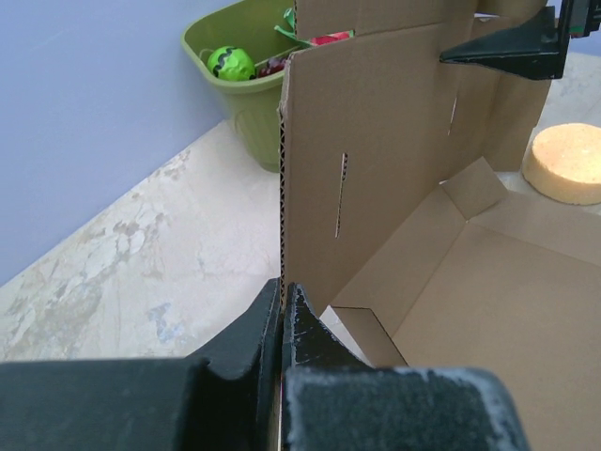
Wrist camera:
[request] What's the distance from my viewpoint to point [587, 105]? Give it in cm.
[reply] 53.6 centimetres.
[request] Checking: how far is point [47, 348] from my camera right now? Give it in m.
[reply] 0.457 metres.
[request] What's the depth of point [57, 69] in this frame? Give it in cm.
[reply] 48.4 centimetres.
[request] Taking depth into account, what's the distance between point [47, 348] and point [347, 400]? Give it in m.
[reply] 0.557 metres.
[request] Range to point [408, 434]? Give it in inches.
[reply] 1.1 inches.
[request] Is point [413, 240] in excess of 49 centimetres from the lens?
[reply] No.
